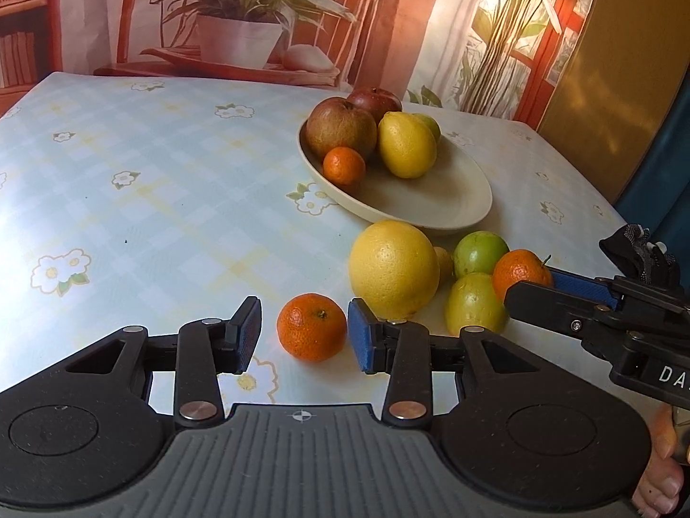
Which is the more compact object in reality, the small mandarin or the lemon?
Answer: the small mandarin
In terms of distance from the camera, is the large yellow citrus closer or farther than the beige plate at (428, 204)?
Answer: closer
Hey, how would you shift the lemon at (406, 144) so it ends up where the large yellow citrus at (392, 268) is? Use the camera's left/right, up/down and forward/back. A rough figure will do.
Answer: left 0.04m / down 0.09m / back 0.11m
